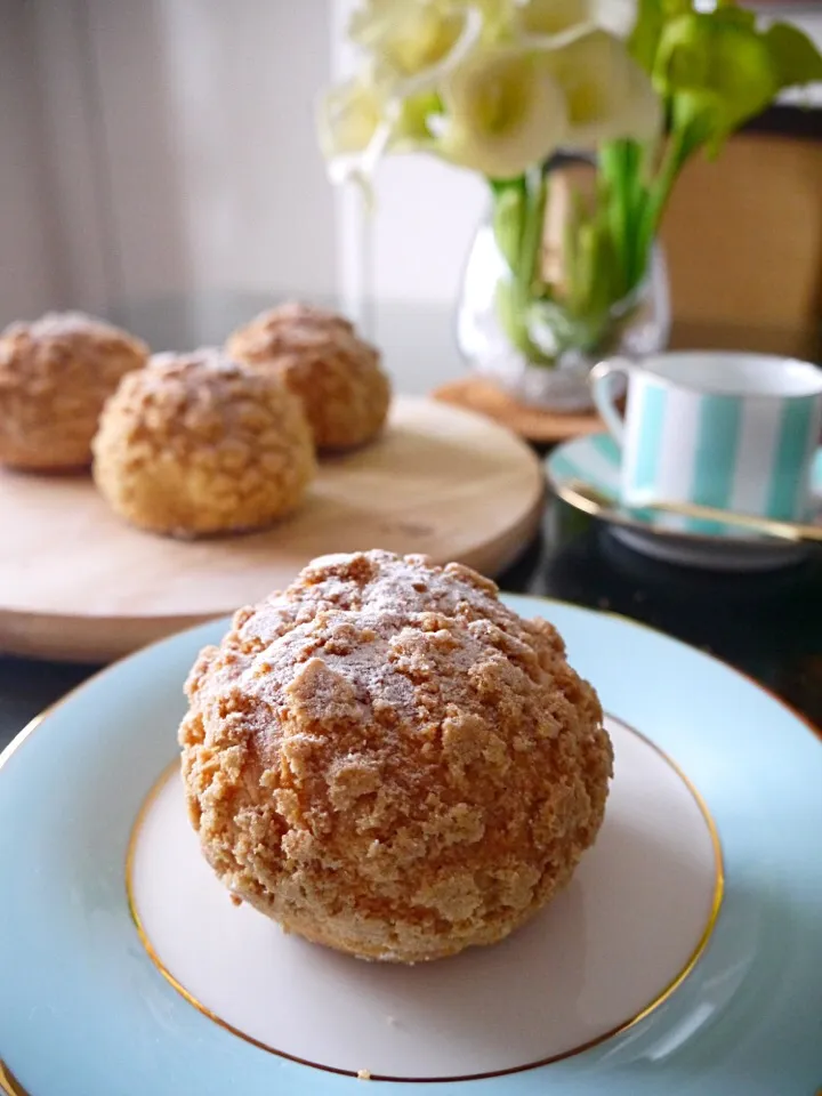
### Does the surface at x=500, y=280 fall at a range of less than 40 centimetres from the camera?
no

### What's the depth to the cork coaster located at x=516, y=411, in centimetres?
Roughly 83.9 centimetres from the viewpoint.

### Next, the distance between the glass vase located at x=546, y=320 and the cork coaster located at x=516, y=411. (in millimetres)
Estimated: 54 millimetres.

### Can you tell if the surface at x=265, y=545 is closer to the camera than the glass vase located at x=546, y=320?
yes

